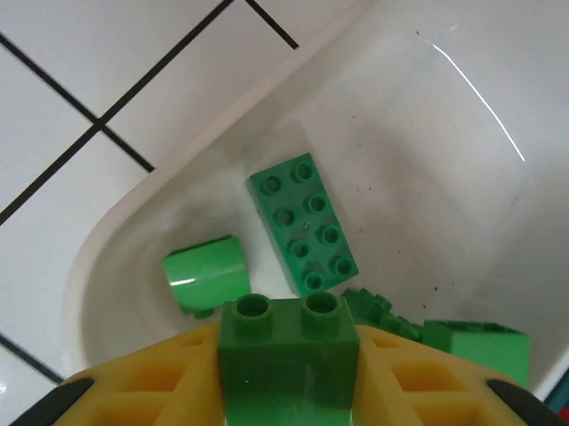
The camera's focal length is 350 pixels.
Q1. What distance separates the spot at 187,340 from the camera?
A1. About 8.1 cm.

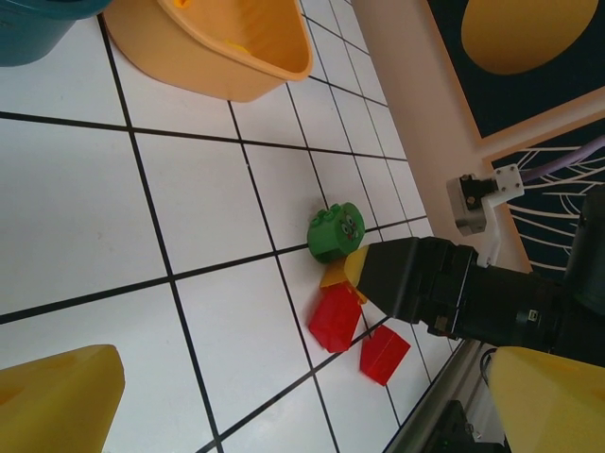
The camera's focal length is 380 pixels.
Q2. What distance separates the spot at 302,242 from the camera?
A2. About 34.2 cm.

